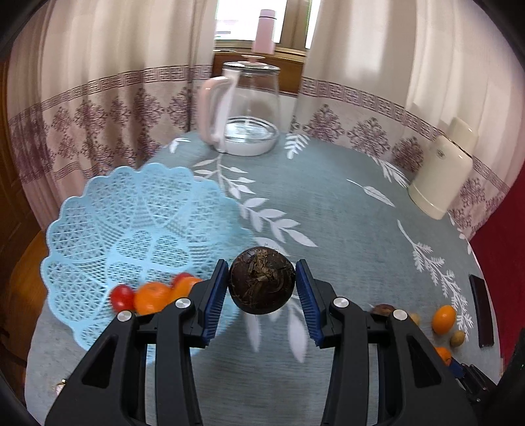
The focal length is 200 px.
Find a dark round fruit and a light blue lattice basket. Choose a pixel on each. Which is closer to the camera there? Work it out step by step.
Dark round fruit: pixel (261, 284), depth ≈ 10.2 cm
Light blue lattice basket: pixel (152, 223), depth ≈ 22.7 cm
Comparison: 10.2 < 22.7
Answer: dark round fruit
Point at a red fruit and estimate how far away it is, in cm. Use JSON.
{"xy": [123, 295], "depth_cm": 13.8}
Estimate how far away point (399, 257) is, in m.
0.254
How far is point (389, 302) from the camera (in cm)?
20.0
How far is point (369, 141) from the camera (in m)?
0.532
